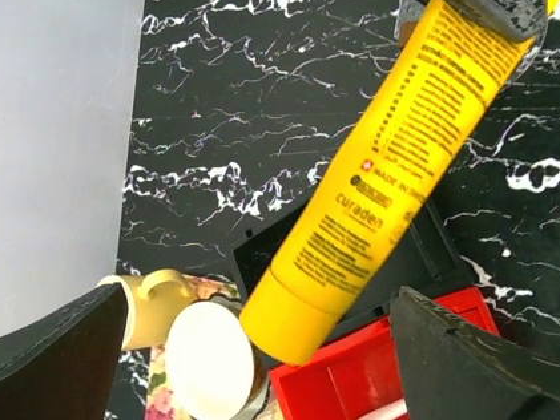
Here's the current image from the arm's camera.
What distance is the surface at <295, 55> from the camera at (centimetres)? -> 55.4 cm
Depth reading at the surface at <436, 418> (centimetres)? -> 11.1 cm
Find the depth of the surface at <137, 237>. In centimetres, please. -> 69.2 cm
